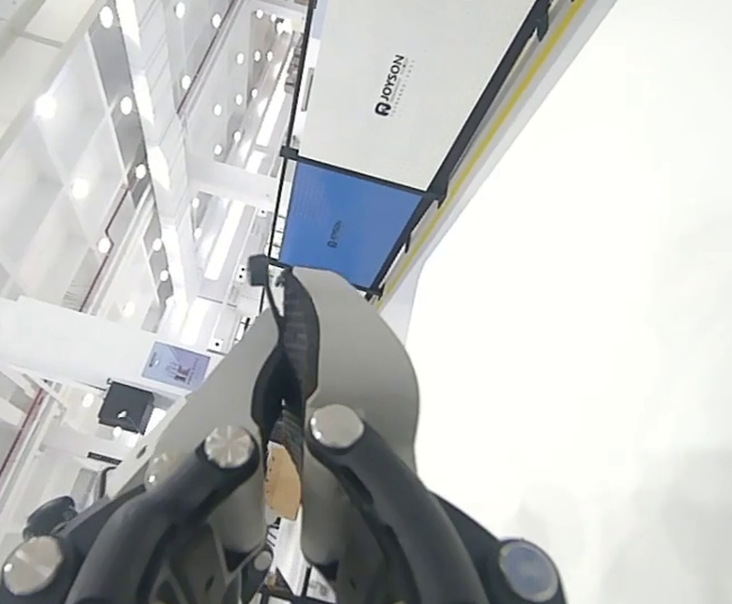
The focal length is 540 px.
In this photo, of the point at (64, 159) and the point at (184, 234), the more distant one is the point at (184, 234).
The 3D distance between the point at (64, 159) and the point at (590, 17) comes to 6.90 metres.
Of the point at (590, 17) and the point at (108, 74), nearest the camera position is the point at (590, 17).
The camera is separated from the point at (64, 20) by 5.99 metres.
As the crow flies, the point at (184, 234) to the point at (582, 189) is 8.42 metres.
